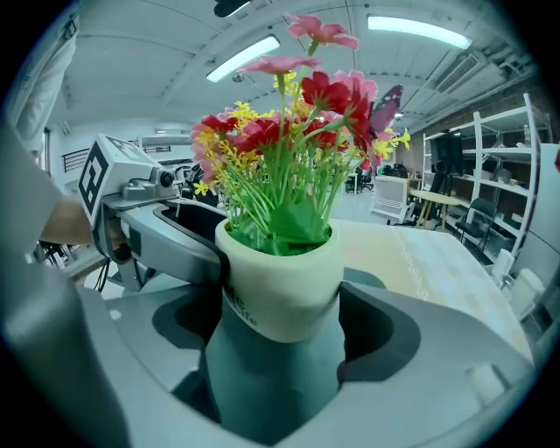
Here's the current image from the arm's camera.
Less than 40 cm from the camera: is that where the spot at pixel column 354, row 232 is? Return a boolean.
True
Depth of the spot at pixel column 227, row 106 from the viewer?
271.7 cm.
What's the distance from my viewpoint to the spot at pixel column 385, row 258?
19.4 cm.
Where along the depth axis is the spot at pixel column 368, row 226, counting from the camera?
32.5 cm.
What distance is the spot at pixel column 393, row 213 from the camera at?
138.6 cm.
Tell me whether the spot at pixel column 350, row 230 is closer to the camera than the spot at pixel column 354, row 251. Return a boolean.
False
